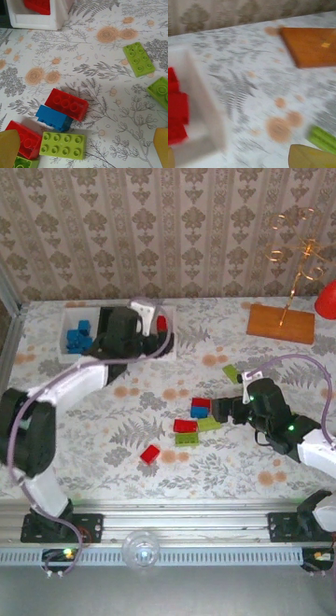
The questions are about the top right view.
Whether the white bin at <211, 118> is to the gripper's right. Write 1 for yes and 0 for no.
0

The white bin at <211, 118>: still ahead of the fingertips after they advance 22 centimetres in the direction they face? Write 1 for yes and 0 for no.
0

